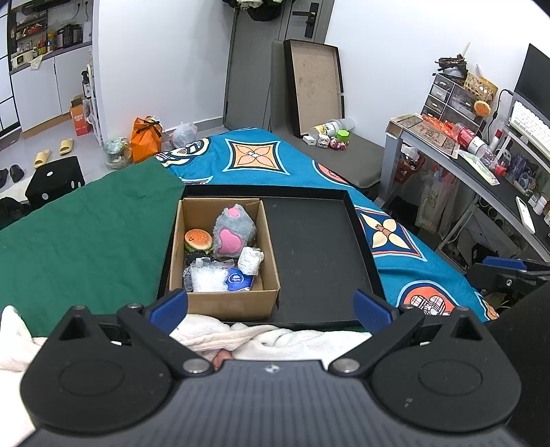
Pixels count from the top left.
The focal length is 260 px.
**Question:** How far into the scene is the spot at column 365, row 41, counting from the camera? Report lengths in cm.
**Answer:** Roughly 84.0 centimetres.

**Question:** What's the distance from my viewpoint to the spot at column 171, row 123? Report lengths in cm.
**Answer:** Roughly 155.3 centimetres.

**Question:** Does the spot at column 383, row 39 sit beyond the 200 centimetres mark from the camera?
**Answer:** nope

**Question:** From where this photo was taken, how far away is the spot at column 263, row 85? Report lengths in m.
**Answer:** Maybe 1.393 metres.

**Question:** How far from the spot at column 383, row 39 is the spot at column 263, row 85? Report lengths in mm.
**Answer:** I get 811 millimetres.

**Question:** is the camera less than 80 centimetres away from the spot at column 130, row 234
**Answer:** yep

